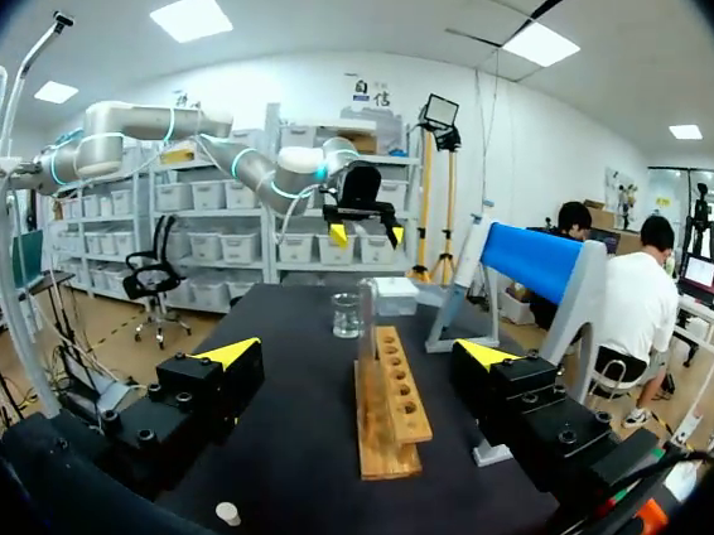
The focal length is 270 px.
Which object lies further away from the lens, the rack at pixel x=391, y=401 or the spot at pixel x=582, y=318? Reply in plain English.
I'd go with the rack at pixel x=391, y=401.
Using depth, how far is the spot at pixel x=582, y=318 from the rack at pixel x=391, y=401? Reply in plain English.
That's roughly 0.7 ft.
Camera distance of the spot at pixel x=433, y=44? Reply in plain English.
About 5.9 ft from the camera.
